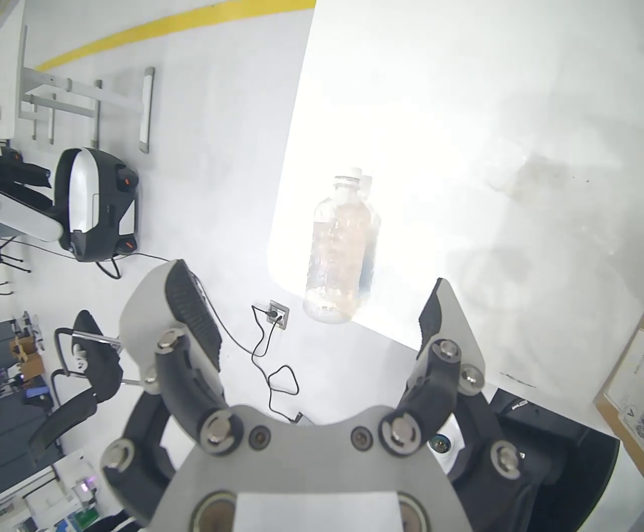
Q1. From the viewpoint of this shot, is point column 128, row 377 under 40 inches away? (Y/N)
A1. N

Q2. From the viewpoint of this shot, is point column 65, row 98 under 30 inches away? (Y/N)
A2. N

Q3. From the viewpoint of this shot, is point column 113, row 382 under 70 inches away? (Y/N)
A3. Y

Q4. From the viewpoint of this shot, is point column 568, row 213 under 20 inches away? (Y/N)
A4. Y

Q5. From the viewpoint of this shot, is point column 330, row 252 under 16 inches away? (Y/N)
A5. Y

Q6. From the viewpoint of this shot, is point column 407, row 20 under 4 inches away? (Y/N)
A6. N

